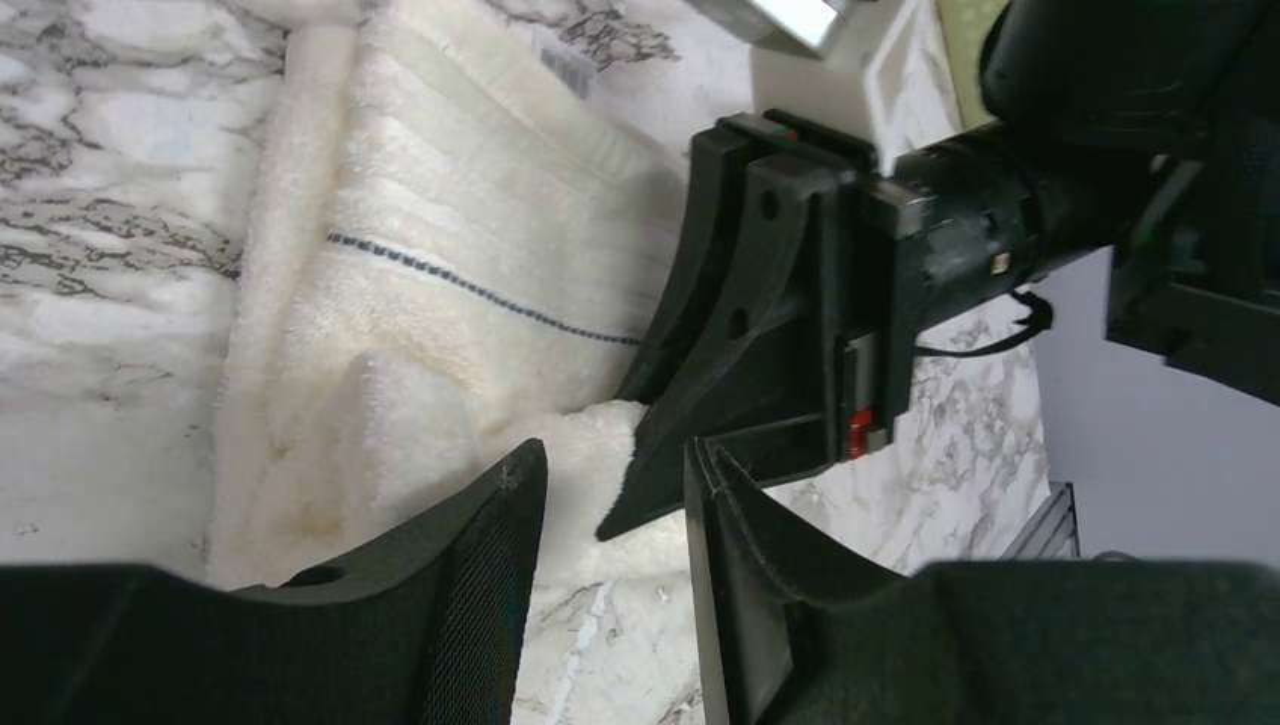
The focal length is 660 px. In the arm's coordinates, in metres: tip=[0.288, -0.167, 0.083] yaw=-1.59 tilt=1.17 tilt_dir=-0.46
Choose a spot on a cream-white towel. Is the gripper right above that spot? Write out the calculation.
Cream-white towel: pixel (446, 313)
Where the gripper would land: (444, 449)
Error right in the picture ~ -0.017 m
Error up in the picture ~ 0.037 m
Picture right, in the arm's axes = (cos(yaw), sin(yaw)) = (cos(-1.59), sin(-1.59)) = (-0.019, -1.000)
Picture up, in the arm's axes = (-sin(yaw), cos(yaw)) = (1.000, -0.019)
Move = error right * picture right + error up * picture up = -0.017 * (-0.019, -1.000) + 0.037 * (1.000, -0.019) = (0.037, 0.016) m
New position = tip + move = (0.288, -0.167) + (0.037, 0.016) = (0.325, -0.151) m
Distance to move = sqrt(0.037**2 + 0.016**2) = 0.040 m
Lined up (within 0.02 m)? 0.040 >= 0.02, so no
